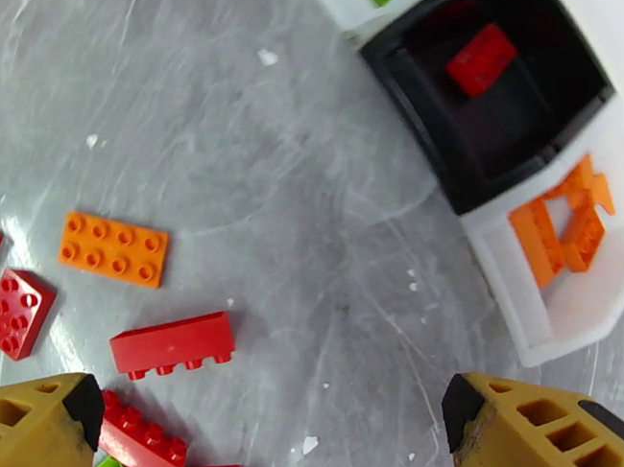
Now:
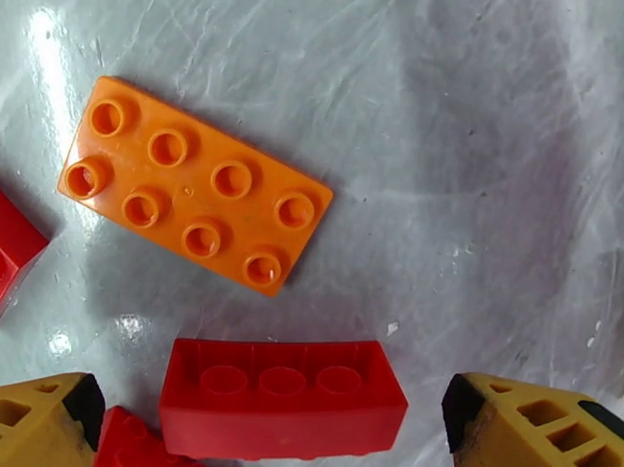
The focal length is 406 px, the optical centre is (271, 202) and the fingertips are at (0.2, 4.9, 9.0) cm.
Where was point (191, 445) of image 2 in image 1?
[127, 361]
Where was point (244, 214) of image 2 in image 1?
[132, 250]
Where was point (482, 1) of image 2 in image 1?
[220, 130]
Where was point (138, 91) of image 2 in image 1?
[84, 214]
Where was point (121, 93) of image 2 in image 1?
[77, 215]
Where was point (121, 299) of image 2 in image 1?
[94, 315]
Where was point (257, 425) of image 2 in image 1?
[153, 338]
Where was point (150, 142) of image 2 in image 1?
[91, 231]
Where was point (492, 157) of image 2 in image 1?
[249, 199]
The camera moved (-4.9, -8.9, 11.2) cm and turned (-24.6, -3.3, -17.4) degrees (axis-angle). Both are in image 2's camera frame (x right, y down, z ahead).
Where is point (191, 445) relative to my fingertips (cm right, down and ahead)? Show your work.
In image 1: (127, 361)
Lens distortion: small
Corrected for the turn = (127, 361) rotated by (24.6, 3.3, 17.4) degrees = (146, 138)
Shift in y = 138 − 445 = -307 px
Pixels from centre = 138 − 202 = -64 px
Depth = (focal length × move down − pixels from centre × move ahead) ÷ shift = (406 × (-8.9) − (-64) × 11.2) ÷ (-307) = (-3613.4 − (-716.8)) ÷ (-307) = -2896.6 ÷ (-307) = 9.4 cm
Right of the camera ≈ -2.2 cm
Down from the camera ≈ 6.7 cm
From the fingertips = (right, down, depth) − fingertips = (-2.2, 6.7, 9.4) − (0.2, 4.9, 9.0) = (-2.4, 1.8, 0.4) cm
Would closing now pinch that exact spot? maybe
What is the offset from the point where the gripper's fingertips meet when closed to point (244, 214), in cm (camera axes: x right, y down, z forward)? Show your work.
In image 1: (132, 250)
Lens distortion: small
Corrected for the turn = (132, 250) rotated by (24.6, 3.3, 17.4) degrees = (169, 31)
Shift in y = 31 − 214 = -183 px
Pixels from centre = 31 − 202 = -171 px
Depth = (focal length × move down − pixels from centre × move ahead) ÷ shift = (406 × (-8.9) − (-171) × 11.2) ÷ (-183) = (-3613.4 − (-1915.2)) ÷ (-183) = -1698.2 ÷ (-183) = 9.3 cm
Right of the camera = (x − centre x) × depth ÷ focal length = (244 − 271) × 9.3 ÷ 406 = -0.6 cm
Down from the camera = (y − centre y) × depth ÷ focal length = (214 − 202) × 9.3 ÷ 406 = 0.3 cm
From the fingertips = (right, down, depth) − fingertips = (-0.6, 0.3, 9.3) − (0.2, 4.9, 9.0) = (-0.8, -4.6, 0.3) cm
Would closing now pinch that exact spot? no
